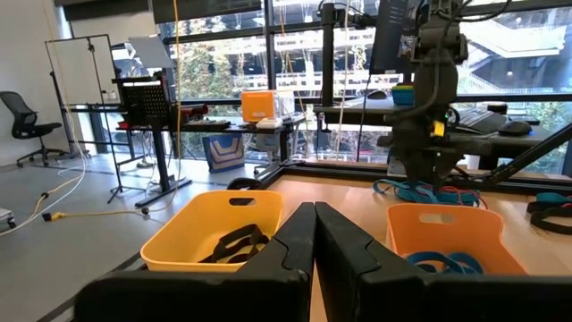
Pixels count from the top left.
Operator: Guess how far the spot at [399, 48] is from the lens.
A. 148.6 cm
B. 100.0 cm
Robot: B. 100.0 cm
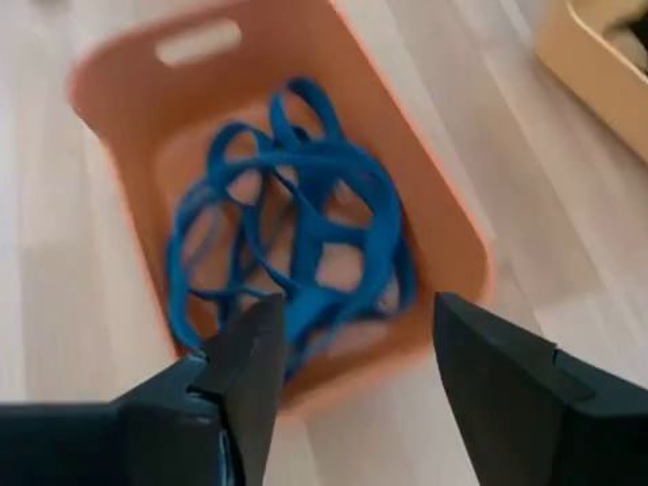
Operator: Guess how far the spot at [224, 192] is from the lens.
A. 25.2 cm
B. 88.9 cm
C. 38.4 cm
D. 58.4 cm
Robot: A. 25.2 cm
